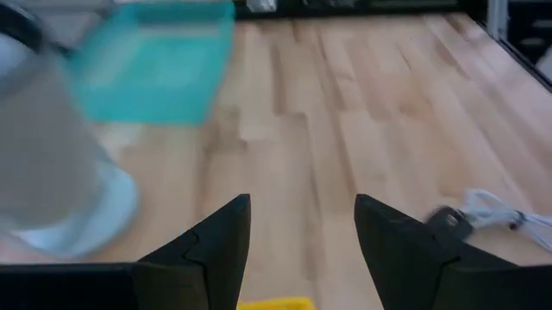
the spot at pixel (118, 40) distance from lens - 18.7in.
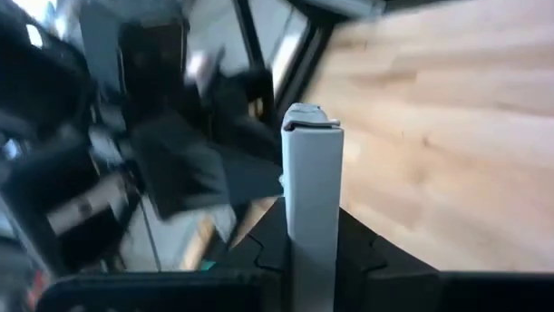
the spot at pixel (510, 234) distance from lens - 9.0in.
